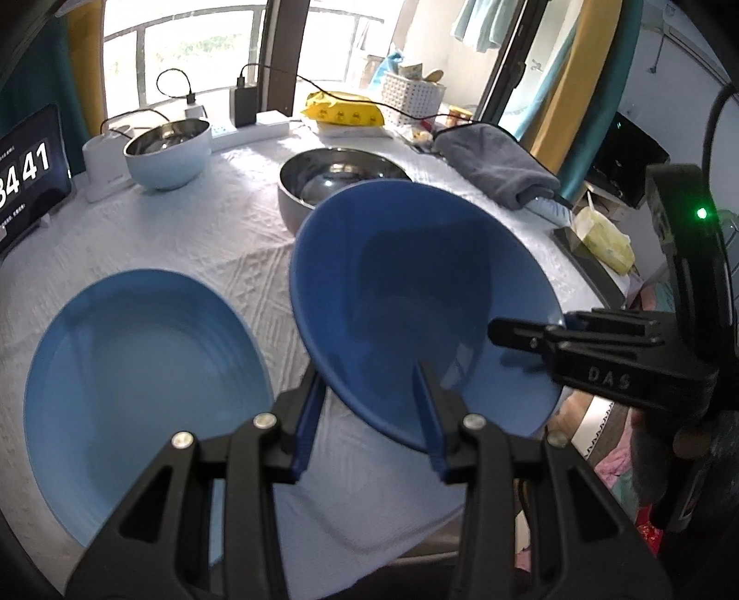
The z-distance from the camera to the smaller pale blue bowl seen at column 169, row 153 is 216 mm.
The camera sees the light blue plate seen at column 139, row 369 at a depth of 145 mm.
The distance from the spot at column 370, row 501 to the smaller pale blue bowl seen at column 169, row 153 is 359 mm.
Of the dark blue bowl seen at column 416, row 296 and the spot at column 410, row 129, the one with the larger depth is the spot at column 410, row 129.
